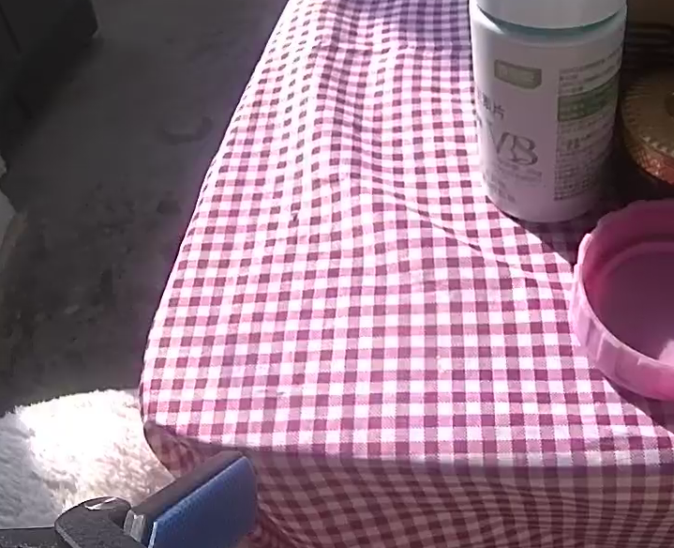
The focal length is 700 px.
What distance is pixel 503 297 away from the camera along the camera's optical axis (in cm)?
23.6

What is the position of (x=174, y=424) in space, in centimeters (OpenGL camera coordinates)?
(-5.7, -5.0, -23.3)

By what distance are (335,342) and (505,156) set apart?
0.285 ft

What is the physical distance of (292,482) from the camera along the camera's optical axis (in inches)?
8.99

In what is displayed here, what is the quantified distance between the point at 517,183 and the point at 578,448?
0.316 feet

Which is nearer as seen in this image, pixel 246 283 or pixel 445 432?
pixel 445 432

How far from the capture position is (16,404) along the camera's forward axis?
0.84 m

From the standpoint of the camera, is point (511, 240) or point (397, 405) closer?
point (397, 405)

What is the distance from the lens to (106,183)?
3.459ft

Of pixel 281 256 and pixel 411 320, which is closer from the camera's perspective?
pixel 411 320

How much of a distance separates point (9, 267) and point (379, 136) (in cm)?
85.7

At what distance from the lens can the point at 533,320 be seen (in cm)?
22.9

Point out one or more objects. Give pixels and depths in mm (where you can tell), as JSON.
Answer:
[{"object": "pill bottle", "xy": [546, 73], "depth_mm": 200}, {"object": "white fluffy rug", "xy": [57, 458]}]

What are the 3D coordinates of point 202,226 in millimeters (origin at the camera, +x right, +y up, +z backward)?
(-56, 19, -287)

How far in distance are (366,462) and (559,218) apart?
113 millimetres

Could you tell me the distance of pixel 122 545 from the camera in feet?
0.28

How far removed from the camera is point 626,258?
0.23 metres

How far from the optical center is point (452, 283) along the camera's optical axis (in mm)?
244
